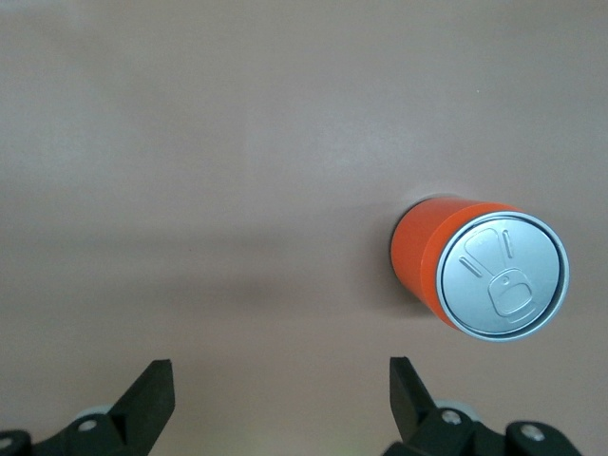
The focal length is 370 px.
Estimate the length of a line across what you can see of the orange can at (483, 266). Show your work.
True size ≈ 24.9 cm
Opposite edges: (398, 224), (560, 305)
Size in the image = √((560 - 398)² + (305 - 224)²) = 181 px
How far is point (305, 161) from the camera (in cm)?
62.5
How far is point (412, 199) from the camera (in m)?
0.635
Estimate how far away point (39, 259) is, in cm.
64.4
